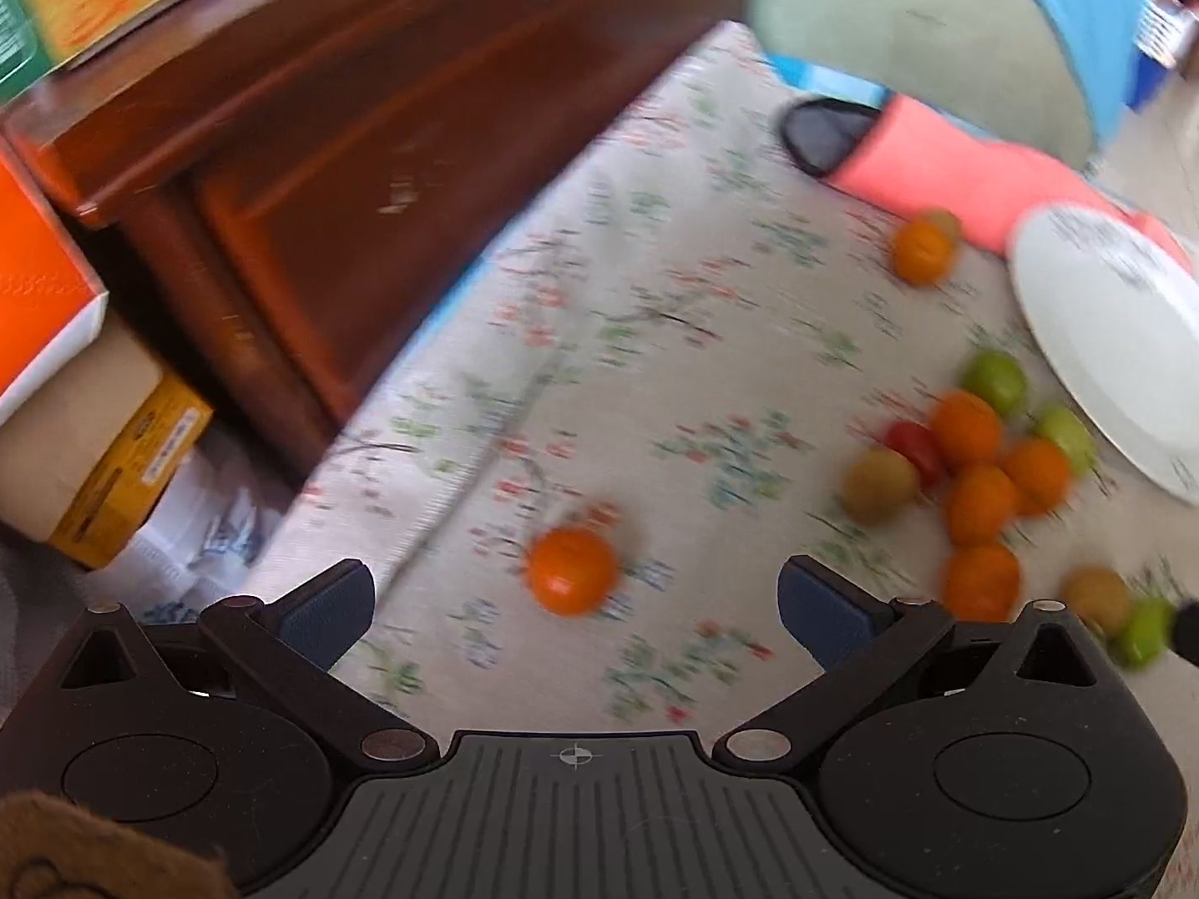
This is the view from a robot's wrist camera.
The depth of the tangerine at column 574, row 565 is 0.194 meters.
The real width of the tangerine at column 574, row 565 is roughly 0.030 meters.
The pink cloth at column 918, row 162 and the white plate at column 1080, row 309 are 0.123 meters apart.
Measured from the camera, the pink cloth at column 918, row 162 is 0.291 meters away.
